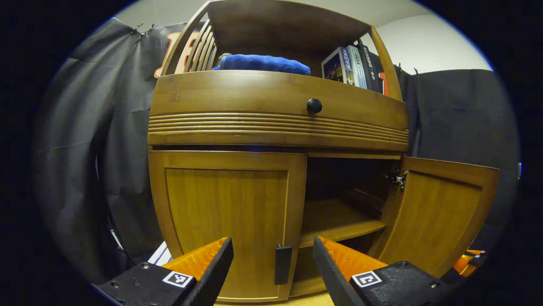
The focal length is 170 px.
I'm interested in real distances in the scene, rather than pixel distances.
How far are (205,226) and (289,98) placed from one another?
284 mm

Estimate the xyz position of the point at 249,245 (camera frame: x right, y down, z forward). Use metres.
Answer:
(-0.042, 0.193, 0.262)

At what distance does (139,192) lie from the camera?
467mm

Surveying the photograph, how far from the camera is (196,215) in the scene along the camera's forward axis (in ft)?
0.794

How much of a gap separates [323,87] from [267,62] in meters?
0.120

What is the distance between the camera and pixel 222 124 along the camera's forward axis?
0.240 meters

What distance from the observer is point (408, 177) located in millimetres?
276

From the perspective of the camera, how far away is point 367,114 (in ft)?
0.904

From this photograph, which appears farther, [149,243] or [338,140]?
[149,243]

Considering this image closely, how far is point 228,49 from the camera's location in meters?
0.593

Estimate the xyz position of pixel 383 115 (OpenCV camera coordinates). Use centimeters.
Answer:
(23.5, -9.4, 28.2)

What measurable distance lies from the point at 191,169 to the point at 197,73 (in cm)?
18.1

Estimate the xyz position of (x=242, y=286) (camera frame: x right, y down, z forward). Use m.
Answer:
(-0.075, 0.365, 0.273)

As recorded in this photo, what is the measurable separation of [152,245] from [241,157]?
0.697 meters

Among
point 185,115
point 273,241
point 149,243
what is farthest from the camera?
point 149,243

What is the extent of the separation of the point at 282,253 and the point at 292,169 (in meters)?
0.173

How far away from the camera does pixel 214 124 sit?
23.8 centimetres

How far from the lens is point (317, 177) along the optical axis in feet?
1.930

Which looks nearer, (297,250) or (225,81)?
(225,81)

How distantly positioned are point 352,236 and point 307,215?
155 mm

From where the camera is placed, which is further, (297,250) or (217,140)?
(297,250)

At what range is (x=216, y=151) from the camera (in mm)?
238

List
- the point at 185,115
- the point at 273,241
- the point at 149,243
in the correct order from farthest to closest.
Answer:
1. the point at 149,243
2. the point at 273,241
3. the point at 185,115
